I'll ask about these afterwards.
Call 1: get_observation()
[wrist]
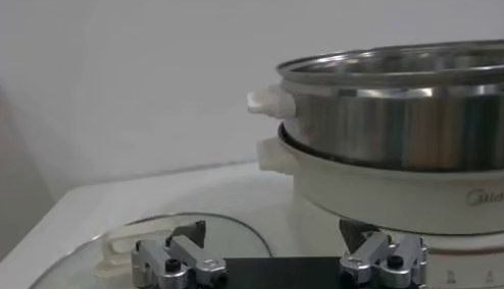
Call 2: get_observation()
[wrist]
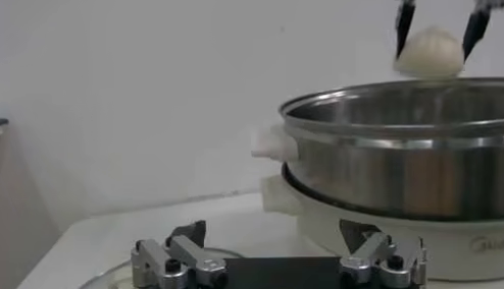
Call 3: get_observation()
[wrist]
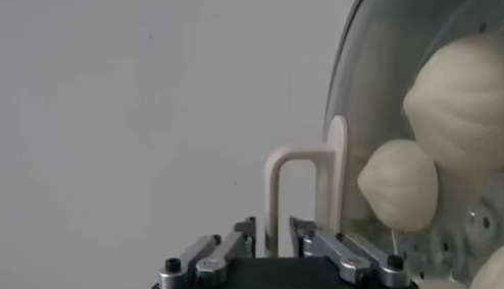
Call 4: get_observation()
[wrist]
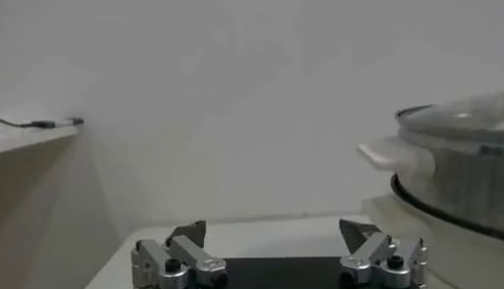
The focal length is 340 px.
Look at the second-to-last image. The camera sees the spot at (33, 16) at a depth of 20 inches.
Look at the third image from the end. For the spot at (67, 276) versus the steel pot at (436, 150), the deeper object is the spot at (67, 276).
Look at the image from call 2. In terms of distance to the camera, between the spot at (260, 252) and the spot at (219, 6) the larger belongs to the spot at (219, 6).
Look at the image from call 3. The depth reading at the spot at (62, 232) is 22 inches.
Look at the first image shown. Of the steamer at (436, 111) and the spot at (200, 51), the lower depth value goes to the steamer at (436, 111).
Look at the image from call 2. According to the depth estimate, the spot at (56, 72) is 24 inches from the camera.
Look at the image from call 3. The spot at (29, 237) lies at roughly 22 inches from the camera.
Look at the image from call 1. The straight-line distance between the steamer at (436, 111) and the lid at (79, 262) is 17 inches.
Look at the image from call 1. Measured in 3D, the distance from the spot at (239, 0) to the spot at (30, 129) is 18 inches.
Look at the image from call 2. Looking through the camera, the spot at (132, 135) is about 26 inches away.
